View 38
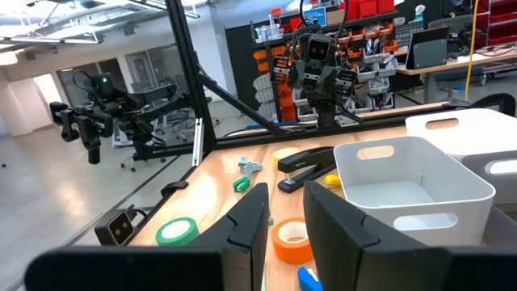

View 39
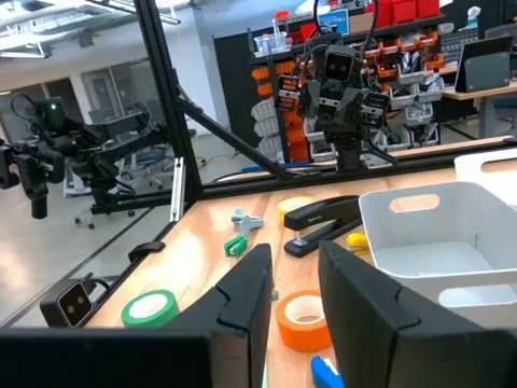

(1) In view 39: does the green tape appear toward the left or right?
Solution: left
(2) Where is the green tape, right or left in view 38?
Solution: left
